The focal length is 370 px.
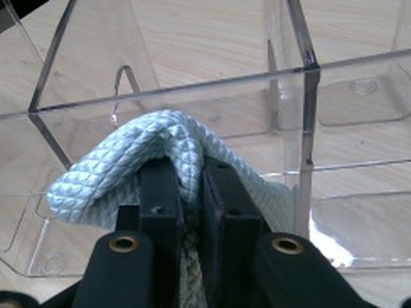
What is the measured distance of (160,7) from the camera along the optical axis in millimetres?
419

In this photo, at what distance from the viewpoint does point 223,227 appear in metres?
0.072

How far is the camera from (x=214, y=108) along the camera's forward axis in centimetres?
9.7

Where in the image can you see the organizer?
(298,125)

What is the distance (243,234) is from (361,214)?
152 millimetres

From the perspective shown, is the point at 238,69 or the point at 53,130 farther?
the point at 238,69

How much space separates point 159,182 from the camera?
0.084 meters

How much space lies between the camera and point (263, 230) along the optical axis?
0.074 meters

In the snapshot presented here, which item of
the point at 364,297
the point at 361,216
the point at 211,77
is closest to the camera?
the point at 364,297

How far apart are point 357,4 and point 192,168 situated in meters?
0.316

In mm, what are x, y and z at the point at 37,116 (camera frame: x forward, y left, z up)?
(95, 46, 10)

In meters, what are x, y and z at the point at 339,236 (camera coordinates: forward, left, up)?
(0.199, -0.067, -0.042)

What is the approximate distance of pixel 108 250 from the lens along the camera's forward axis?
63 mm

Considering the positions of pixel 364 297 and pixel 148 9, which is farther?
pixel 148 9

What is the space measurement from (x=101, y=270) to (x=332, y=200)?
7.00 inches

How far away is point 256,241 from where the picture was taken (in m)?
0.071

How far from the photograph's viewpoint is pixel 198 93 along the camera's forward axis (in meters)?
0.093
